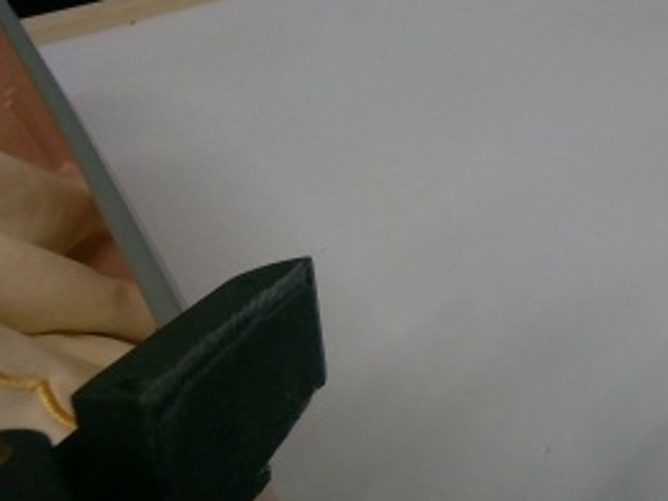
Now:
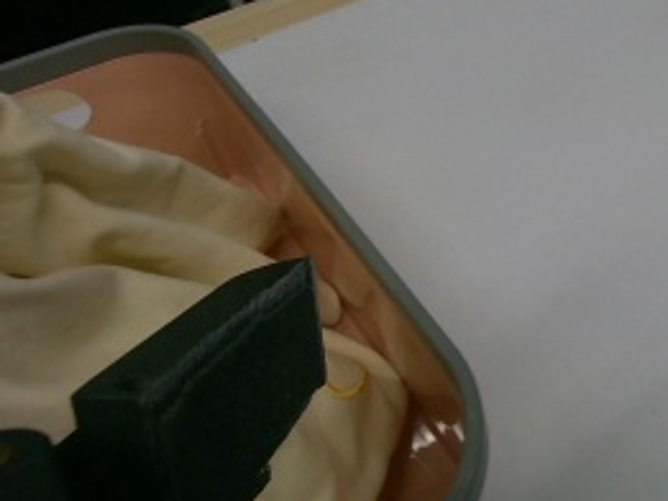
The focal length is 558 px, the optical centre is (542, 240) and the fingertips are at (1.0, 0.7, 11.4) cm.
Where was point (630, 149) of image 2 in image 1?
[553, 145]
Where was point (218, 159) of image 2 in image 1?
[40, 141]
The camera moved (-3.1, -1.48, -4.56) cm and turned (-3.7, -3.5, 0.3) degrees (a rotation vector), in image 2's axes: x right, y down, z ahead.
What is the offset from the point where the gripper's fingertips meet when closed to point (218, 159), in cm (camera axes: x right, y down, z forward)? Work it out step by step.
In image 1: (40, 141)
Lens distortion: small
Without the rotation = (40, 141) rotated by (3.7, 3.5, -0.3) degrees = (92, 112)
Shift in x = 92 - 218 = -126 px
Pixels from centre = 92 - 542 = -450 px
Depth = (focal length * move right - pixels from centre * move ahead) / shift = (558 * (-3.1) - (-450) * (-4.56)) / (-126) = (-1729.8 - 2052) / (-126) = -3781.8 / (-126) = 30.0 cm
Right of the camera ~ -17.6 cm
Down from the camera ~ -4.4 cm
From the fingertips = (right, down, depth) - fingertips = (-17.6, -4.4, 30.0) - (1.0, 0.7, 11.4) = (-18.6, -5.1, 18.6) cm
Between the fingers? no
